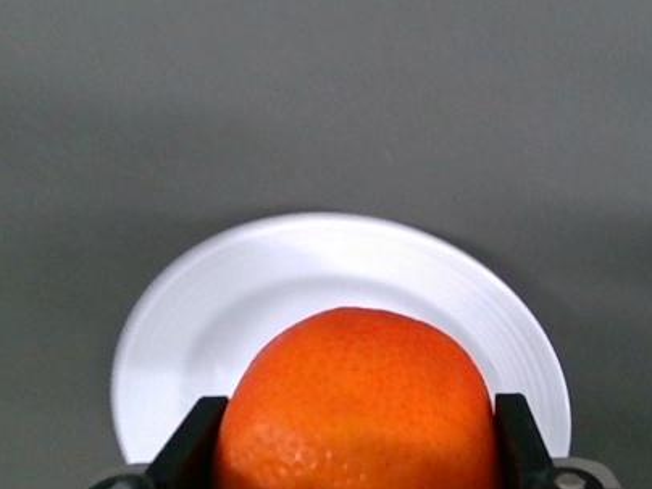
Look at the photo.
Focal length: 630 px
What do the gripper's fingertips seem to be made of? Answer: Black rubber or plastic
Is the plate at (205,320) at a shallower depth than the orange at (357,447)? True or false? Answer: False.
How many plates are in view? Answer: There is one plate.
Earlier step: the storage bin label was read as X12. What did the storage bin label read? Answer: X12
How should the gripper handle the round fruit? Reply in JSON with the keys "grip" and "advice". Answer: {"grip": "gentle but secure", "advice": "Hold it on both sides without squeezing hard, so it doesn't bruise or roll away."}
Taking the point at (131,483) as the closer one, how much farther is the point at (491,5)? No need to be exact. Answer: About 14 centimeters.
